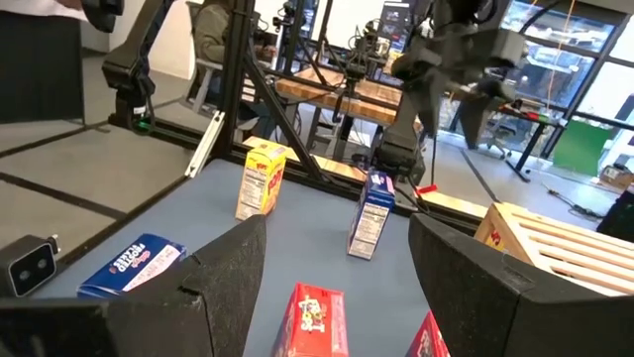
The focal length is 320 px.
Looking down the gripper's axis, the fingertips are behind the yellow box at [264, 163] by 365 mm.
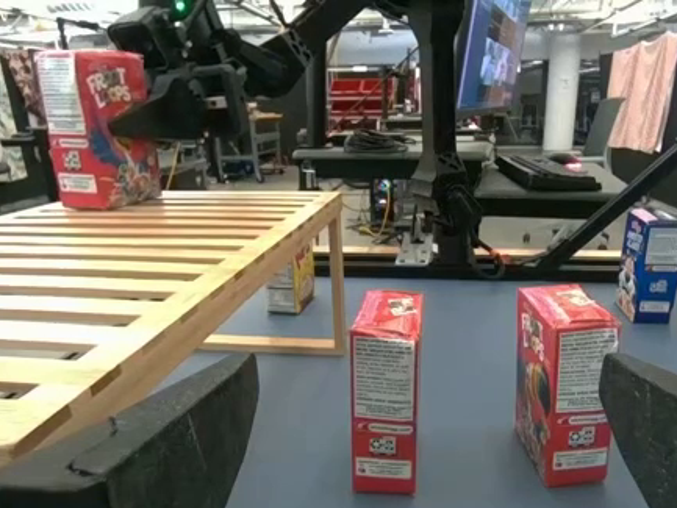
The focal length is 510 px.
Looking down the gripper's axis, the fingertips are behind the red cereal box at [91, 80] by 319 mm.
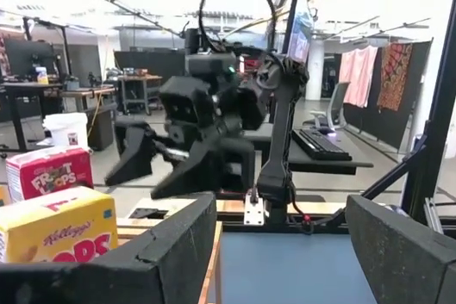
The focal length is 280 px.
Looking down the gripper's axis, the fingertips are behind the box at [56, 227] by 67 mm.
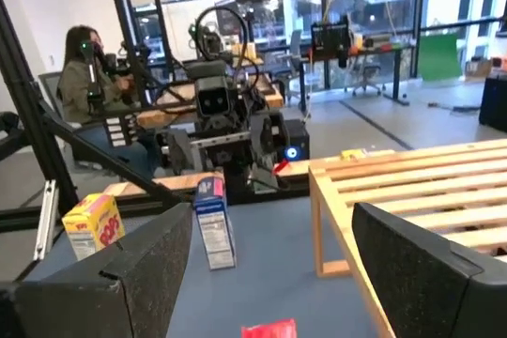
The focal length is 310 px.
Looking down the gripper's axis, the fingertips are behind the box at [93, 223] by 281 mm.
